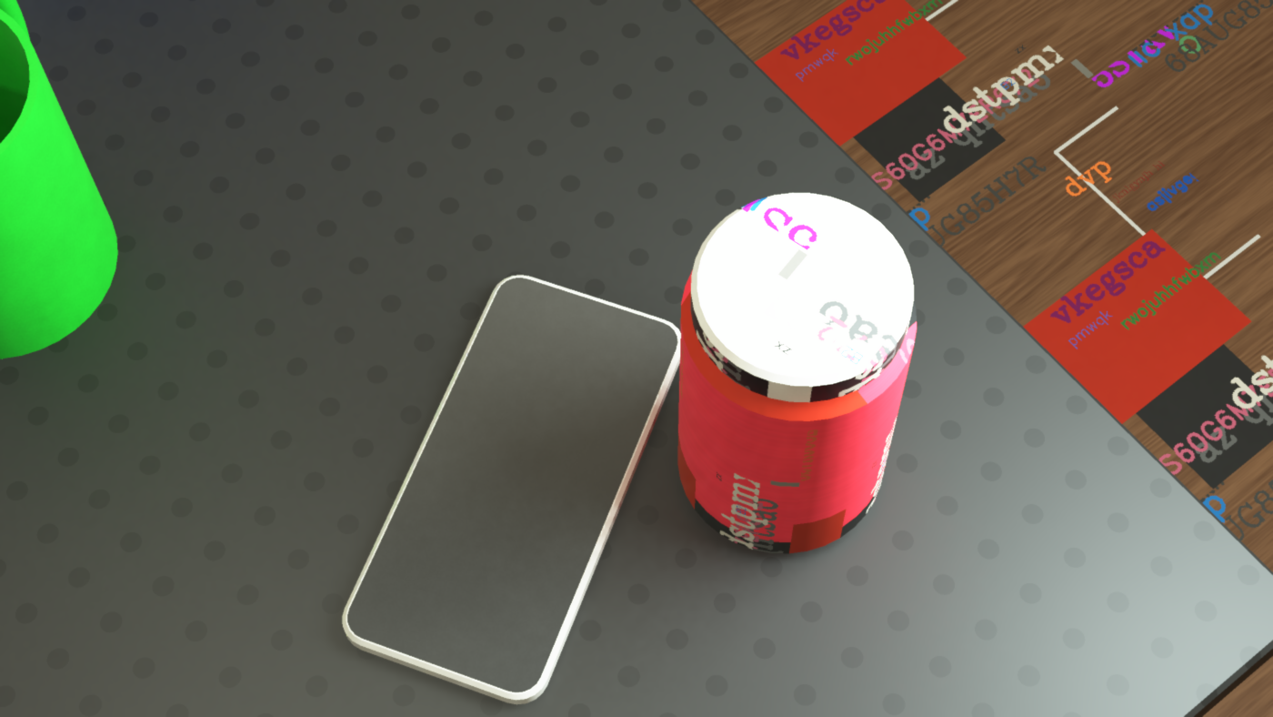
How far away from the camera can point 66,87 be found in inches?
32.53

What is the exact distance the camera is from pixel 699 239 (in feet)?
2.590

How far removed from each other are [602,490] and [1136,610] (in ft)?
0.638

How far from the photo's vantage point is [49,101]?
701 millimetres

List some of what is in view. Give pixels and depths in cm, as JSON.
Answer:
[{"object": "jar", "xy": [792, 370], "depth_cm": 61.2}]

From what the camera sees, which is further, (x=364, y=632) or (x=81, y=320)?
(x=81, y=320)

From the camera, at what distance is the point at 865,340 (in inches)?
24.27

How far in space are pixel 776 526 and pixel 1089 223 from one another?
3.055 feet

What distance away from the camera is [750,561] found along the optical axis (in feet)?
2.382

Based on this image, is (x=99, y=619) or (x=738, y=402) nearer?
(x=738, y=402)

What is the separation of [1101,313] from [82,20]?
0.906 m

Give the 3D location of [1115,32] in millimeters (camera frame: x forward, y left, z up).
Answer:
(1650, -391, 266)

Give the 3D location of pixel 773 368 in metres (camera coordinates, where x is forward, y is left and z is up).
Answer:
(0.612, -0.041, -0.003)

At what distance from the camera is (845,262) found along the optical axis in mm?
630

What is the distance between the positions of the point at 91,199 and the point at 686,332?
25.1 cm

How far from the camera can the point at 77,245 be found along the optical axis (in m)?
0.745

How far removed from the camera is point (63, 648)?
2.340 ft

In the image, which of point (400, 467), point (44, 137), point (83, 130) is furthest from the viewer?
point (83, 130)
